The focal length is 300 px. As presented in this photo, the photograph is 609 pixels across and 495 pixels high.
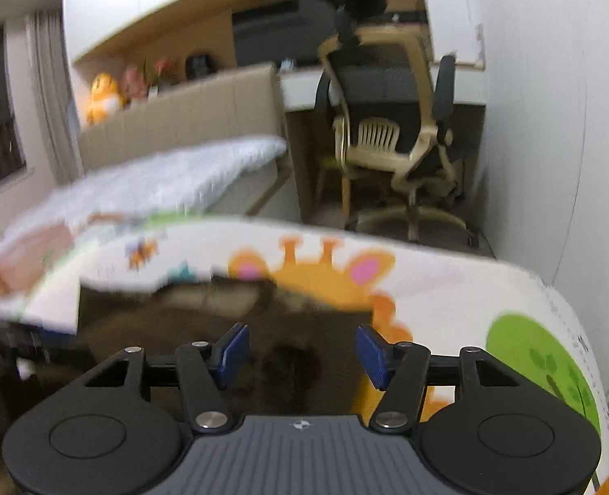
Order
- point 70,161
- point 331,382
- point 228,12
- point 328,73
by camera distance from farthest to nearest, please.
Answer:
point 70,161 → point 228,12 → point 328,73 → point 331,382

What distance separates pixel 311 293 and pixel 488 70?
1.235 metres

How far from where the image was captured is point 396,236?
1288mm

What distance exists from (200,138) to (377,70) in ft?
2.797

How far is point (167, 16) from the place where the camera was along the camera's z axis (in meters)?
1.249

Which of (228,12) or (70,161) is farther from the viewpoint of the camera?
(70,161)

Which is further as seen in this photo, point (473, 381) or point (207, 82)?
point (207, 82)

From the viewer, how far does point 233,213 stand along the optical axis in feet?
2.939

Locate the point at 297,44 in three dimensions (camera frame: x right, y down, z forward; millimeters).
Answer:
(-34, -1050, 1331)

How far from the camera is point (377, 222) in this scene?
55.18 inches

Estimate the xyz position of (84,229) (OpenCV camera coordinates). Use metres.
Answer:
(-0.547, -0.052, 0.618)

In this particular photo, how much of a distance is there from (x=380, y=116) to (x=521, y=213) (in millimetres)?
615

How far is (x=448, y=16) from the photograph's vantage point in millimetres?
943

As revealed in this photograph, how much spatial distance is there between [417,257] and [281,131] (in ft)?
3.726

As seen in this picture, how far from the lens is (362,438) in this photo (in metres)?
0.049

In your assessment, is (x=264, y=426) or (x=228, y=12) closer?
(x=264, y=426)

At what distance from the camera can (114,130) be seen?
1.432 meters

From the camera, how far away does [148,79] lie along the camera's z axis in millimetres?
1467

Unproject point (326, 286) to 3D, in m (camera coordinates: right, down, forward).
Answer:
(0.021, 0.036, 0.283)

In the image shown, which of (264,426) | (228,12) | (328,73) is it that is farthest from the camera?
(228,12)

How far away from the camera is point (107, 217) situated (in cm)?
65.6

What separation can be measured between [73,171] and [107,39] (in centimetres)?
115.2

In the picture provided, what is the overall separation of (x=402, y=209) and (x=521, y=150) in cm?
61.7
